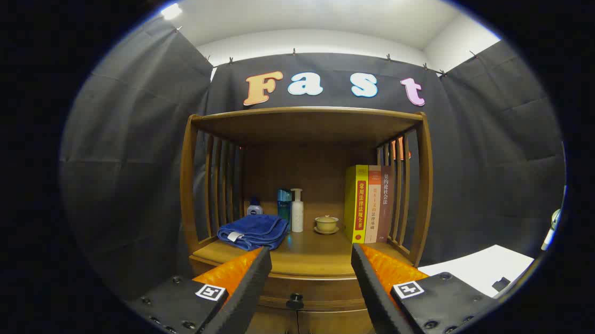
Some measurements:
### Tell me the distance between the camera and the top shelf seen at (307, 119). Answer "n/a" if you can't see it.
399 mm.

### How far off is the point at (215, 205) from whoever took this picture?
509 mm.

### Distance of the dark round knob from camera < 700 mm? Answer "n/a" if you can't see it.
Yes.

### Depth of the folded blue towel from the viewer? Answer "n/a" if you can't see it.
458 mm.

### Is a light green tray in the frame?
No.

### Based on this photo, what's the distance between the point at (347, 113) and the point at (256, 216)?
452 mm.

